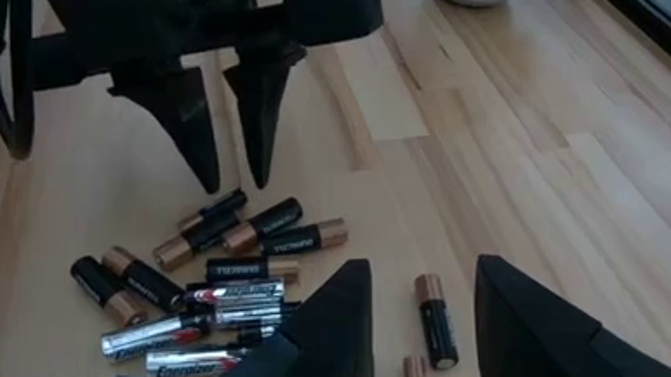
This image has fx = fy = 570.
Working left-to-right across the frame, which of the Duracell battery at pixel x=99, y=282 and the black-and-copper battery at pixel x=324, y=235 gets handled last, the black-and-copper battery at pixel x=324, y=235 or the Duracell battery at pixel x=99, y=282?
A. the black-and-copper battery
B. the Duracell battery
A. the black-and-copper battery
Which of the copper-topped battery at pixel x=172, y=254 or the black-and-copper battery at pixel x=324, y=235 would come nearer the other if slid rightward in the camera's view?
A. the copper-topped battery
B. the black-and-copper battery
A. the copper-topped battery
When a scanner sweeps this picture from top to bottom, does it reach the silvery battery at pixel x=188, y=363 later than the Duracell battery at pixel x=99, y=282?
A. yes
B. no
A. yes
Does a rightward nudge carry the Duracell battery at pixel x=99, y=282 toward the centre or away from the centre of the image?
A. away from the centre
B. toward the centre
B. toward the centre
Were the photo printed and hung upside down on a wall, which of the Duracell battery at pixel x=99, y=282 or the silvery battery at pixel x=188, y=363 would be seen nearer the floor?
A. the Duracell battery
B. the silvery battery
A. the Duracell battery
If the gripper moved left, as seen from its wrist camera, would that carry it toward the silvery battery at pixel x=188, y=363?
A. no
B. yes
B. yes
